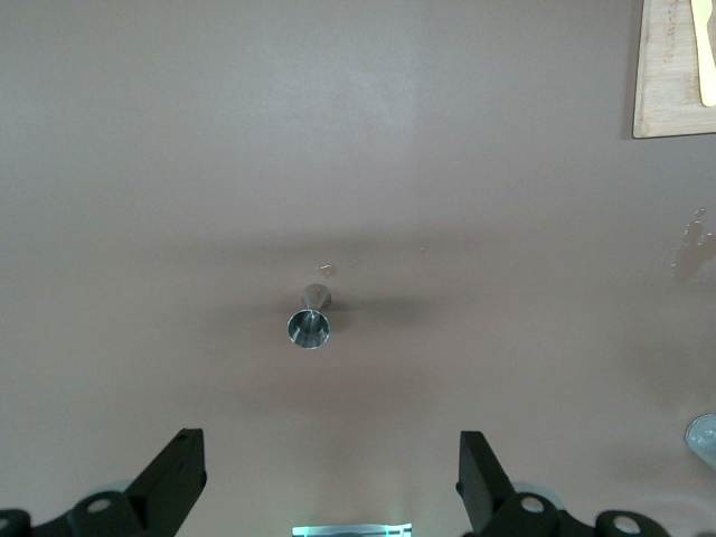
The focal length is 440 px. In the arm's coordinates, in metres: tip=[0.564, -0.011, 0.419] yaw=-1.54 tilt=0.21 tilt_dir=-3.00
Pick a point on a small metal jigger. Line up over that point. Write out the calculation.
Small metal jigger: at (309, 329)
Going straight down, the gripper lands at: (345, 224)
Error right in the image ≈ -0.044 m
Error up in the image ≈ -0.102 m
Image right, in the arm's axes = (cos(yaw), sin(yaw)) = (cos(-1.54), sin(-1.54)) = (0.031, -1.000)
Image up, in the arm's axes = (-sin(yaw), cos(yaw)) = (1.000, 0.031)
Move = error right × image right + error up × image up = -0.044 × (0.031, -1.000) + (-0.102) × (1.000, 0.031) = (-0.103, 0.041) m
New position = tip + move = (0.564, -0.011) + (-0.103, 0.041) = (0.461, 0.030) m
Distance to move = √((-0.103)² + 0.041²) = 0.111 m
Lined up already (within 0.02 m)? 0.111 ≥ 0.02, so no
